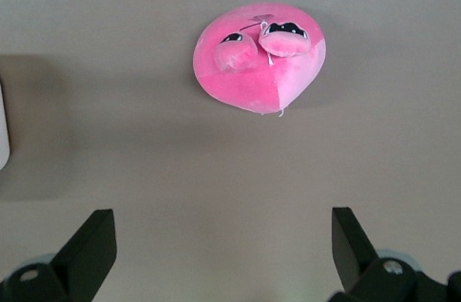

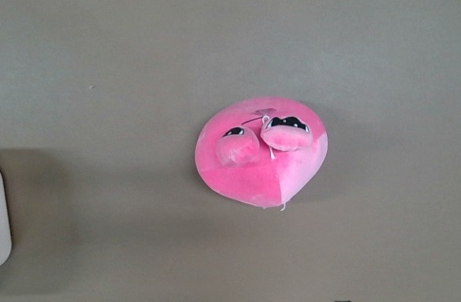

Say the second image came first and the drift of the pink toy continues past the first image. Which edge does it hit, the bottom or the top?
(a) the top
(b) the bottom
a
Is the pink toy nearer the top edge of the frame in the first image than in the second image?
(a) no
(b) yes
b
